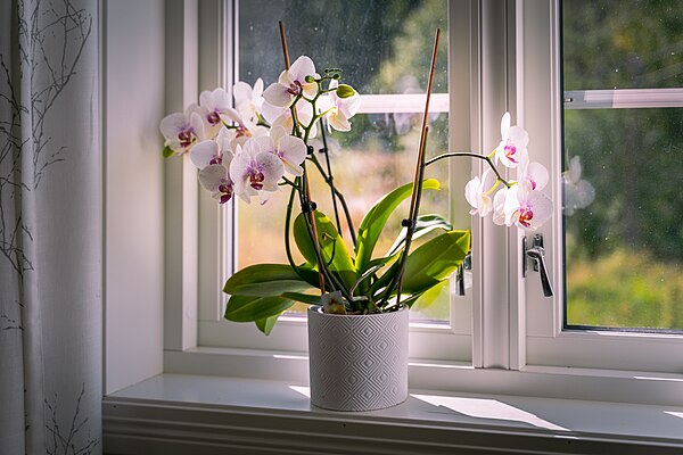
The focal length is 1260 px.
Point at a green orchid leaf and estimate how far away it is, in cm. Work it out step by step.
Location: (380, 221)
Edges: (355, 264), (429, 179)
Span in pixels = sqrt((429 - 355)**2 + (264 - 179)**2) = 113 px
Physical span ~ 15.8 cm
Distance from the camera = focal length * physical span / span in pixels = 1260 * 15.8 / 113 = 176.2 cm
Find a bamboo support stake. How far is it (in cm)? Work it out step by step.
Location: (419, 170)
Edges: (396, 304), (439, 29)
Span in pixels = sqrt((439 - 396)**2 + (304 - 29)**2) = 278 px
Physical span ~ 37.6 cm
Distance from the camera = focal length * physical span / span in pixels = 1260 * 37.6 / 278 = 170.4 cm
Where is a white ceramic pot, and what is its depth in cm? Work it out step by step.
Location: (358, 360)
Edges: (309, 355), (406, 364)
Span in pixels = sqrt((406 - 309)**2 + (364 - 355)**2) = 97 px
Physical span ~ 13.2 cm
Distance from the camera = focal length * physical span / span in pixels = 1260 * 13.2 / 97 = 171.5 cm
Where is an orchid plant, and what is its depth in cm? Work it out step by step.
Location: (287, 162)
Edges: (167, 145), (536, 226)
Span in pixels = sqrt((536 - 167)**2 + (226 - 145)**2) = 378 px
Physical span ~ 51.9 cm
Distance from the camera = focal length * physical span / span in pixels = 1260 * 51.9 / 378 = 173.0 cm
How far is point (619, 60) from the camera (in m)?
1.792
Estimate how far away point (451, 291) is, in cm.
185.8
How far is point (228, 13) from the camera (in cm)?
196.2
